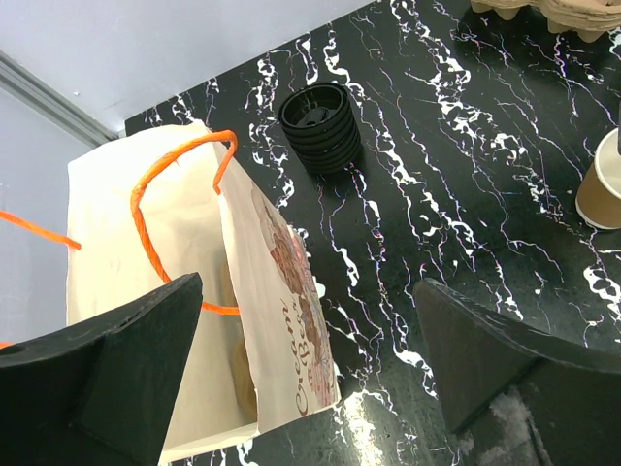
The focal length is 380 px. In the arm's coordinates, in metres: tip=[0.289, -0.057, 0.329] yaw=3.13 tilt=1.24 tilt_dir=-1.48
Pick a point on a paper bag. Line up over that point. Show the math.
Paper bag: pixel (107, 174)
Spot straight below the gripper: (380, 347)
Offset right in the image ≈ -0.174 m
Offset up in the image ≈ 0.106 m
Image right, in the arm's axes = (cos(yaw), sin(yaw)) = (cos(3.13), sin(3.13)) = (-1.000, 0.012)
Image up, in the arm's axes = (-sin(yaw), cos(yaw)) = (-0.012, -1.000)
Move = offset right × image right + offset up × image up = -0.174 × (-1.000, 0.012) + 0.106 × (-0.012, -1.000) = (0.173, -0.108) m
Goal = tip + move = (0.289, -0.057) + (0.173, -0.108) = (0.462, -0.165) m
Distance to move = √(0.173² + (-0.108)²) = 0.204 m
Lined up to begin with (within 0.02 m)? 0.204 ≥ 0.02, so no
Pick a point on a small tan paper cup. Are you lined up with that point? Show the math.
Small tan paper cup: pixel (598, 199)
Spot straight below the gripper: (380, 347)
Offset right in the image ≈ 0.221 m
Offset up in the image ≈ 0.129 m
Image right, in the arm's axes = (cos(yaw), sin(yaw)) = (cos(3.13), sin(3.13)) = (-1.000, 0.012)
Image up, in the arm's axes = (-sin(yaw), cos(yaw)) = (-0.012, -1.000)
Move = offset right × image right + offset up × image up = 0.221 × (-1.000, 0.012) + 0.129 × (-0.012, -1.000) = (-0.223, -0.126) m
Goal = tip + move = (0.289, -0.057) + (-0.223, -0.126) = (0.066, -0.183) m
Distance to move = √((-0.223)² + (-0.126)²) = 0.256 m
Lined up (within 0.02 m)? 0.256 ≥ 0.02, so no
